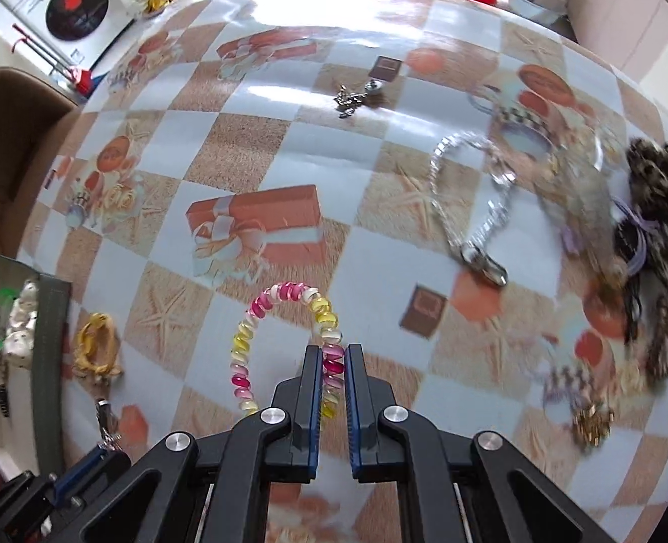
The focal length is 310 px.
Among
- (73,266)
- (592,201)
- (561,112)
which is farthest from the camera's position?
(73,266)

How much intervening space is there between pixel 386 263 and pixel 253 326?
0.079 metres

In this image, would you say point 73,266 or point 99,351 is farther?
point 73,266

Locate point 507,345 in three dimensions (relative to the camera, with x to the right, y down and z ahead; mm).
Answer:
(98, 41, 150)

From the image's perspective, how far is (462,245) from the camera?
0.164m

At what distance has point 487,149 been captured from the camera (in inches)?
6.83

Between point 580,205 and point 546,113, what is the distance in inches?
3.05

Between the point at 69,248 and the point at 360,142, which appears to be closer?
the point at 360,142

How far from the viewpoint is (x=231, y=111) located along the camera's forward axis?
0.690 ft

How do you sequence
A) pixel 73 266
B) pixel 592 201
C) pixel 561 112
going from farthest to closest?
1. pixel 73 266
2. pixel 561 112
3. pixel 592 201

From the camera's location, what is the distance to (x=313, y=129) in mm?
195

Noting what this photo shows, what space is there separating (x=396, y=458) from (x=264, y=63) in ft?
0.914

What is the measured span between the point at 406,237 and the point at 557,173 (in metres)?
0.111

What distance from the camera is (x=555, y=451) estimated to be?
0.130 m

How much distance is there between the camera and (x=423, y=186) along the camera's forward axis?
6.90 inches

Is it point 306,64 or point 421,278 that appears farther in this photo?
point 306,64

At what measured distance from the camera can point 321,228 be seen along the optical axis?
18.0 cm

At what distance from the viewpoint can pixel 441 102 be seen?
0.184 meters

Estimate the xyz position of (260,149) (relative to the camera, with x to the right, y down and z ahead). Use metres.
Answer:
(-0.051, -0.084, 0.198)

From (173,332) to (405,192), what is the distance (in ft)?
0.561

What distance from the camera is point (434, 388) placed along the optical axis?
0.152 m

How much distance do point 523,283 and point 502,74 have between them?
164 mm

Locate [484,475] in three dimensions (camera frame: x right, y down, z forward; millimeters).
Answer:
(32, 43, 50)
